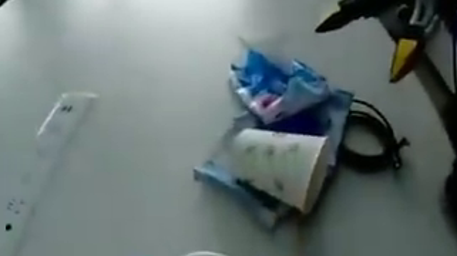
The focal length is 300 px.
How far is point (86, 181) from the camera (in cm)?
33.0
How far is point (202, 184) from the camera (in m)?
0.33
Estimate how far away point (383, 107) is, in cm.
39.9
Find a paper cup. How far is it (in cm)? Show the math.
Location: (282, 164)
Edge pixels: (274, 196), (281, 132)
Apparent size = sqrt((281 - 274)^2 + (196 - 132)^2) = 64 px
Actual size ≈ 6.2 cm
Distance = focal length * actual size / apparent size = 300 * 6.2 / 64 = 29.1 cm
